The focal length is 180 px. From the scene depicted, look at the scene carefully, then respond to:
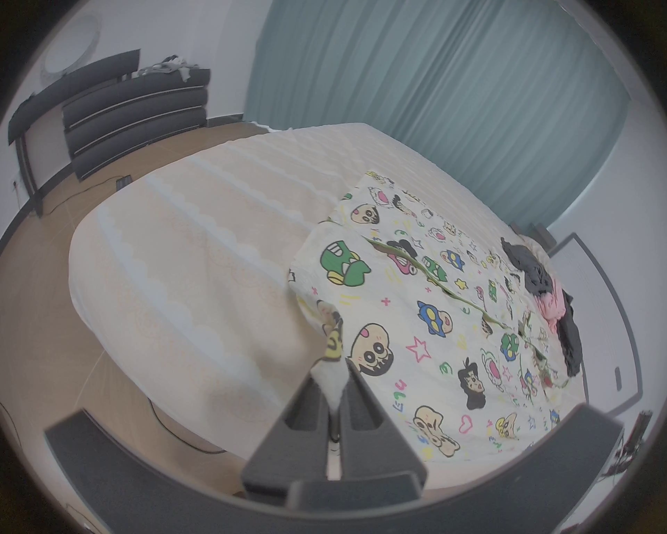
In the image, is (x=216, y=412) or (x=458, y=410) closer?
(x=216, y=412)

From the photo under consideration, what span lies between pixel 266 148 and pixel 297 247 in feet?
0.849

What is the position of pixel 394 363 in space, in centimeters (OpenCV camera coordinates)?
(5.0, 7.9, 13.1)

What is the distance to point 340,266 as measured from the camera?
0.169 m

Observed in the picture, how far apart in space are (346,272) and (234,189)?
17.3cm

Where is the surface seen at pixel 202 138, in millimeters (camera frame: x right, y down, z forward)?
(-1087, -1073, 1101)

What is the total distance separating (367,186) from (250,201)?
0.698 feet

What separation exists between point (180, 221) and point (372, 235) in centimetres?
21.5

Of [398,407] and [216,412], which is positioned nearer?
[216,412]

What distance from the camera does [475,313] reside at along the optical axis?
0.210 meters

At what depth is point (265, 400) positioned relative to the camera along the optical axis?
93mm

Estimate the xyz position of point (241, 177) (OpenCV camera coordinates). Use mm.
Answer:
(-126, -125, 220)

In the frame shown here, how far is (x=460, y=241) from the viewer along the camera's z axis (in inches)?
13.67

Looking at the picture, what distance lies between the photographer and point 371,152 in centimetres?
52.1

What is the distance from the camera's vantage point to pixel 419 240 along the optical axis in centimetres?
27.0

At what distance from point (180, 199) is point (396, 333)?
0.872 ft

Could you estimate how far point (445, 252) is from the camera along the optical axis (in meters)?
0.283

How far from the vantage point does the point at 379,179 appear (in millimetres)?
359

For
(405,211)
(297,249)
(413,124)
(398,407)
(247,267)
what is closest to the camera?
(398,407)

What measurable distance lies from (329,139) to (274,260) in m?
0.480

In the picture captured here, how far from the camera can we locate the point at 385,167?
0.466 meters

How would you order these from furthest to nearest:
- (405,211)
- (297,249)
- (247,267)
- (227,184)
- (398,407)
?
1. (405,211)
2. (227,184)
3. (297,249)
4. (247,267)
5. (398,407)
